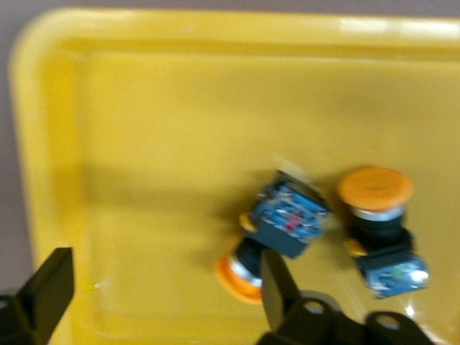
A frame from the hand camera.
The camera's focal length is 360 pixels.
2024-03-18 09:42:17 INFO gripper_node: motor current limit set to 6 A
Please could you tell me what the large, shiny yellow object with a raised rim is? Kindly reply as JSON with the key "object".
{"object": "tray"}
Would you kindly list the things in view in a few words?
Yellow tray, two orange-capped devices, black gripper fingers
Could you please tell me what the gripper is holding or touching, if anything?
The gripper doesn't appear to be holding anything.
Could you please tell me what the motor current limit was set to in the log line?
The motor current limit was set to 6 A.
The gripper needs to line up with the yellow tray at pixel (136, 138); what side-to-side move does that take in inches?
1.0 left
Approach-axis distance from fingertips to the yellow tray at pixel (136, 138), please. In inches, please. Just the number.
2.9
